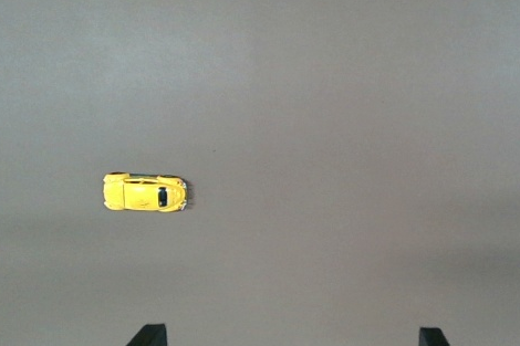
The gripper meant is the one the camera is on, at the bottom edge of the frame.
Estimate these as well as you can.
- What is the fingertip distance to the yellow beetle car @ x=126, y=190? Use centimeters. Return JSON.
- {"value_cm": 44.4}
